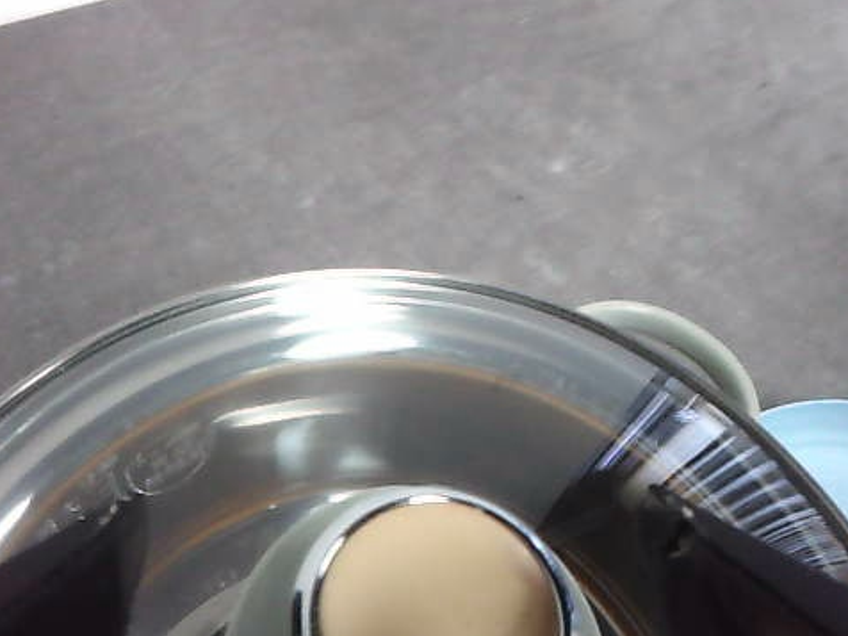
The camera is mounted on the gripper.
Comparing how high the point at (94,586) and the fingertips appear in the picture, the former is lower.
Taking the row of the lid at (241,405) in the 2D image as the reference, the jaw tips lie below it.
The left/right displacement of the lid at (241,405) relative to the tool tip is 0.042 meters to the left.
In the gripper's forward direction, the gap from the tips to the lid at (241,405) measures 0.087 meters.
